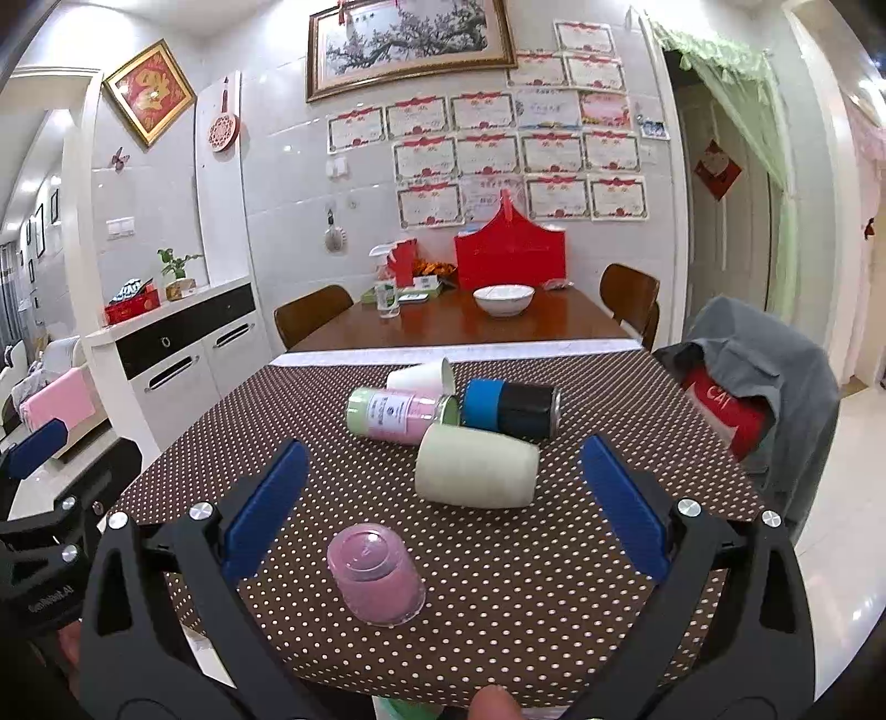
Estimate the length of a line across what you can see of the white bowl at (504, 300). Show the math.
Real span ≈ 14.9 cm
Edge pixels: (476, 302), (531, 299)
Span in pixels = √((531 − 476)² + (302 − 299)²) = 55 px
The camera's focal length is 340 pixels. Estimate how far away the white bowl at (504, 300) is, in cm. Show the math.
Distance from the camera = focal length × real span ÷ span in pixels = 340 × 14.9 ÷ 55 = 92.1 cm
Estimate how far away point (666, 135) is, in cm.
109.5
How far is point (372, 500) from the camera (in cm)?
33.1
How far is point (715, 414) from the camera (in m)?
0.537
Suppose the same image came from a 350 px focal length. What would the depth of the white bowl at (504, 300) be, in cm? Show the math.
Distance from the camera = focal length × real span ÷ span in pixels = 350 × 14.9 ÷ 55 = 94.8 cm
